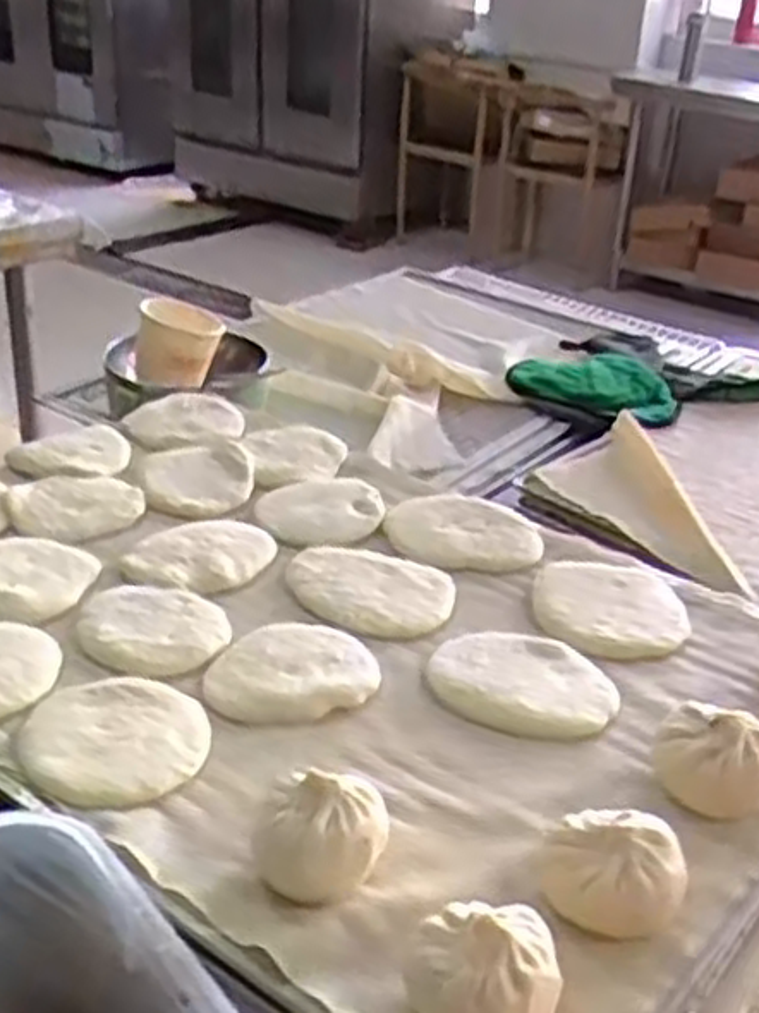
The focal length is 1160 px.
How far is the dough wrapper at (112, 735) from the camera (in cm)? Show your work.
Endpoints: (12, 743), (212, 743)
Real span ≈ 10.0 cm
Span in pixels = 212 - 12 = 200 px
Distance from the camera = focal length × real span / span in pixels = 1160 × 10.0 / 200 = 58.0 cm
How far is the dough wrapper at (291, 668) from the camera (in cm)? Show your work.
Endpoints: (202, 677), (382, 677)
Real span ≈ 10.0 cm
Span in pixels = 382 - 202 = 180 px
Distance from the camera = focal length × real span / span in pixels = 1160 × 10.0 / 180 = 64.4 cm
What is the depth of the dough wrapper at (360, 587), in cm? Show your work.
Endpoints: (284, 571), (451, 616)
Real span ≈ 10.7 cm
Span in pixels = √((451 - 284)² + (616 - 571)²) = 173 px
Distance from the camera = focal length × real span / span in pixels = 1160 × 10.7 / 173 = 71.7 cm
